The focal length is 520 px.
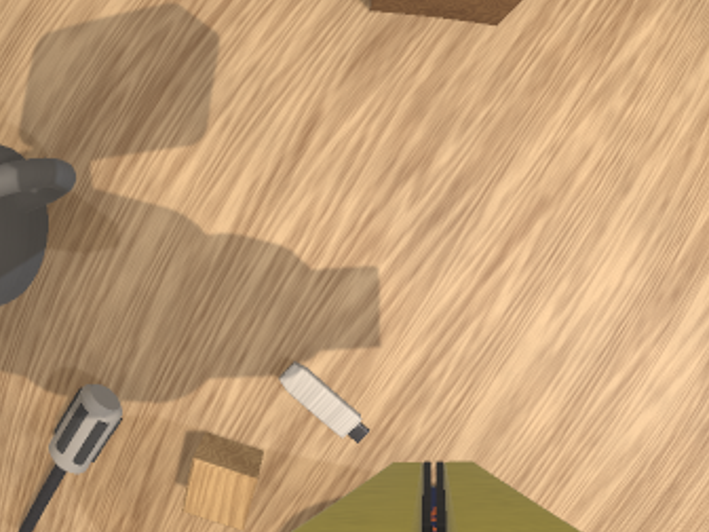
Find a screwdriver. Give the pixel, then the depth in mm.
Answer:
[74,444], 192 mm

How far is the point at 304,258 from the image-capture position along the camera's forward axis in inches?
8.28

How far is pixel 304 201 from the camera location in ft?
0.682

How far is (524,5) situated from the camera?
20.2cm

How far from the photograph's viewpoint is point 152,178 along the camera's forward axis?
0.204m

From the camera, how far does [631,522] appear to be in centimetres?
23.5

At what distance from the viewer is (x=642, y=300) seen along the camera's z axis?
0.220 m

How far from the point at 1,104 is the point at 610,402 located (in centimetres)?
32.5

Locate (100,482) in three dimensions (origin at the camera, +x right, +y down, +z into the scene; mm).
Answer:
(-128, 100, 217)

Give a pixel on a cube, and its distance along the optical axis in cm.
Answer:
(222, 480), 19.1 cm

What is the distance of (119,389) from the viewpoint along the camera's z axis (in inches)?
8.37

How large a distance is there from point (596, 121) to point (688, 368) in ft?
0.453

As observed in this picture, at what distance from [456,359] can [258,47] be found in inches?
6.18

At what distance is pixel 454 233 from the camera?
0.212m

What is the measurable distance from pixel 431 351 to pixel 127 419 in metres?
0.141

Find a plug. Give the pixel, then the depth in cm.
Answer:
(323, 402), 21.1 cm

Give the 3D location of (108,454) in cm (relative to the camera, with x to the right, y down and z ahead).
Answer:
(-11.9, 8.5, 21.6)
